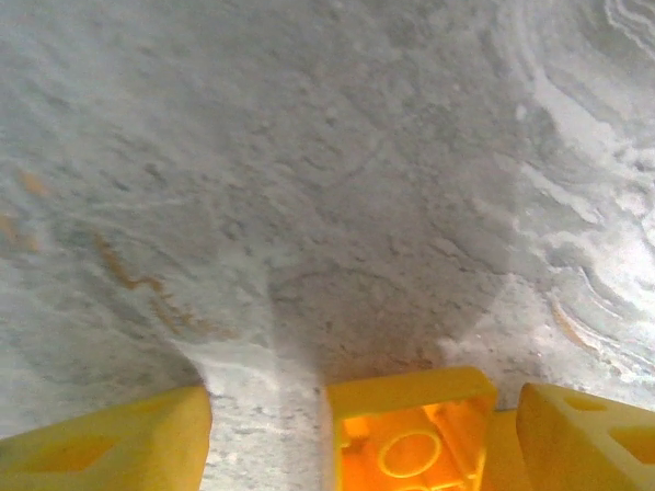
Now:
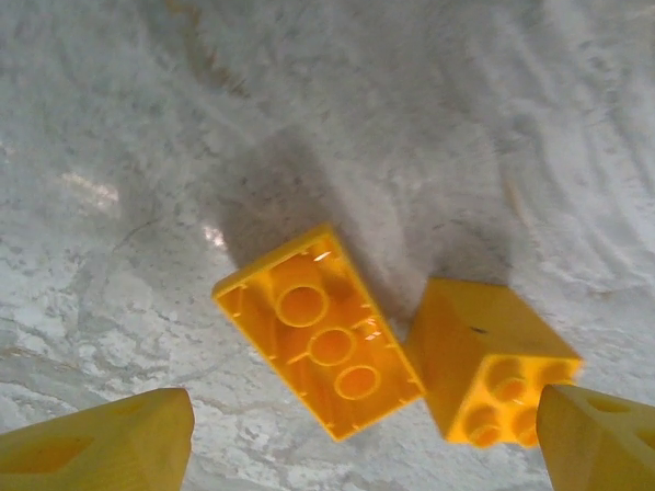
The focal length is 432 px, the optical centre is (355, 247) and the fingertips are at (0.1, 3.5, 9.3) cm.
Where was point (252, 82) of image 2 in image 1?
[238, 321]
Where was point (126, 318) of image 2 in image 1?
out of view
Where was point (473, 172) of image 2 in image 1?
[515, 320]
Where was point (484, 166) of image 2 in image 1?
[526, 310]
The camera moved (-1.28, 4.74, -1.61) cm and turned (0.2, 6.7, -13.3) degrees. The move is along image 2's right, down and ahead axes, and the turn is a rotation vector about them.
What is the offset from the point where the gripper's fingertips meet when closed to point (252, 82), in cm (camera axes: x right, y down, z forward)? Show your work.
Same point in image 1: (238, 321)
Lens distortion: small
Without the rotation = (238, 321) rotated by (-0.2, -6.7, 13.3) degrees = (167, 290)
Disparity in y = 290 − 82 = 208 px
Pixels from centre = 290 − 247 = 43 px
Depth = (focal length × move down − pixels from centre × move ahead) / disparity = (432 × 4.74 − 43 × (-1.61)) / 208 = (2047.68 − (-69.23)) / 208 = 2116.91 / 208 = 10.2 cm
Right of the camera = (x − centre x) × depth / focal length = (252 − 355) × 10.2 / 432 = -2.4 cm
Down from the camera = (y − centre y) × depth / focal length = (82 − 247) × 10.2 / 432 = -3.9 cm
From the fingertips = (right, down, depth) − fingertips = (-2.4, -3.9, 10.2) − (0.1, 3.5, 9.3) = (-2.5, -7.4, 0.9) cm
Between the fingers? no
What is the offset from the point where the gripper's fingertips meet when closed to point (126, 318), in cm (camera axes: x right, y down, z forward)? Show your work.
Same point in image 1: out of view, so can't triangulate
Depth ≈ 12.1 cm
Right of the camera = (x − centre x) × depth / focal length = (126 − 355) × 12.1 / 432 = -6.4 cm
Down from the camera = (y − centre y) × depth / focal length = (318 − 247) × 12.1 / 432 = 2.0 cm
From the fingertips = (right, down, depth) − fingertips = (-6.4, 2.0, 12.1) − (0.1, 3.5, 9.3) = (-6.5, -1.5, 2.8) cm
Between the fingers? no
